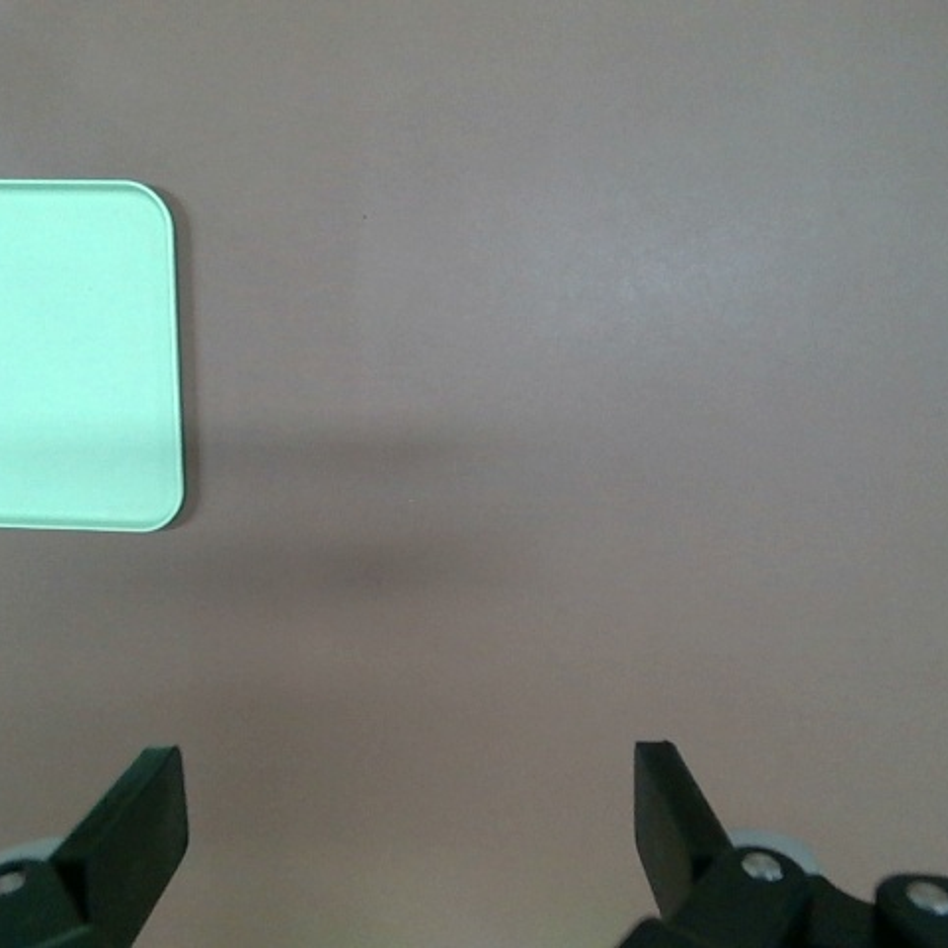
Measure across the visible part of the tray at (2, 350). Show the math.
True span ≈ 26.7 cm
Edges: (3, 182), (3, 526)
Span in the image = 526 − 182 = 344 px
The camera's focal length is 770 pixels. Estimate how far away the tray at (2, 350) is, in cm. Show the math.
Distance from the camera = focal length × true span / span in the image = 770 × 26.7 / 344 = 59.8 cm
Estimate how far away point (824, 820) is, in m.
0.625
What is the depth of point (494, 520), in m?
0.598
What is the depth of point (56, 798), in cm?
65.8
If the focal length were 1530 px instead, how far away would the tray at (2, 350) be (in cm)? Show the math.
Distance from the camera = focal length × true span / span in the image = 1530 × 26.7 / 344 = 118.8 cm
